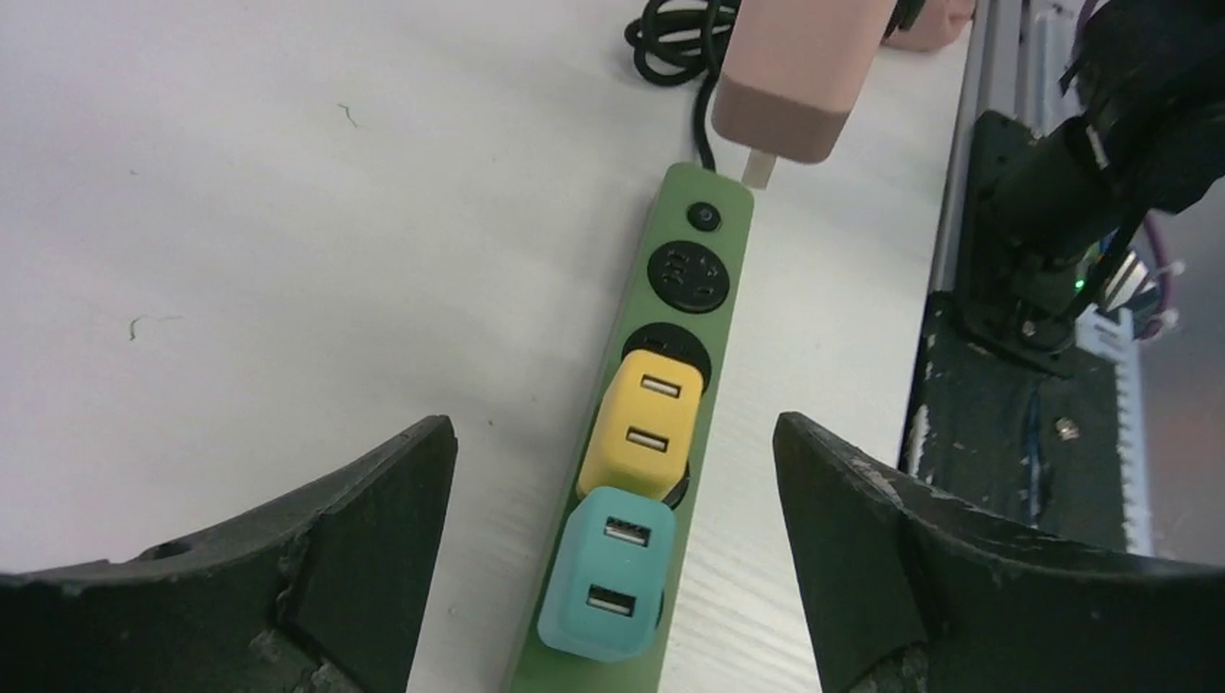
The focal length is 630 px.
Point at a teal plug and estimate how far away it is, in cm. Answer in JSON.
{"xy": [607, 576], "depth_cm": 15.8}
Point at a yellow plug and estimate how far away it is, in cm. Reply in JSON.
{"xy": [645, 422], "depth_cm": 18.1}
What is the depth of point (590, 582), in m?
0.157
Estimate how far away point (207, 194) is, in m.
0.263
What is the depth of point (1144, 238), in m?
0.408
